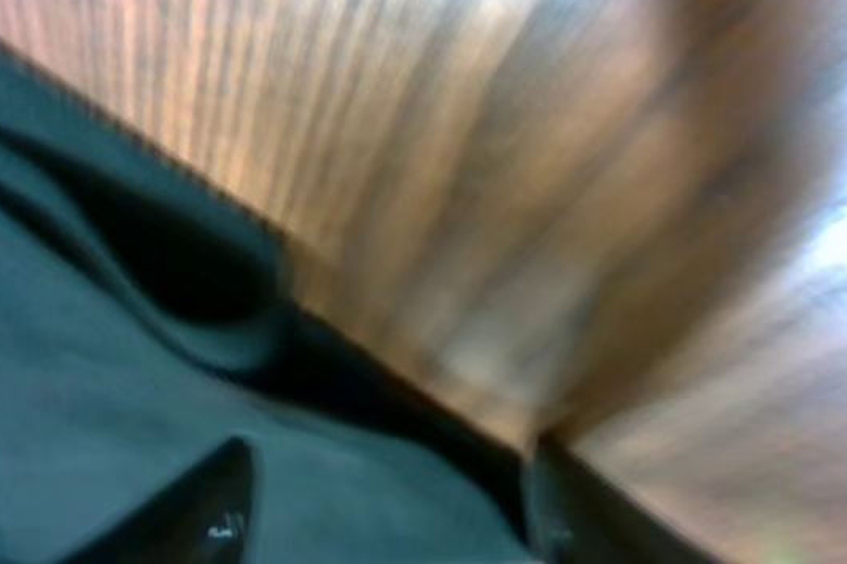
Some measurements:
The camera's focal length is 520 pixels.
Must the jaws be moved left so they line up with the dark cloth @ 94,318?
Yep.
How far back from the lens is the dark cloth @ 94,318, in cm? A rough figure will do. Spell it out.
Ten centimetres.
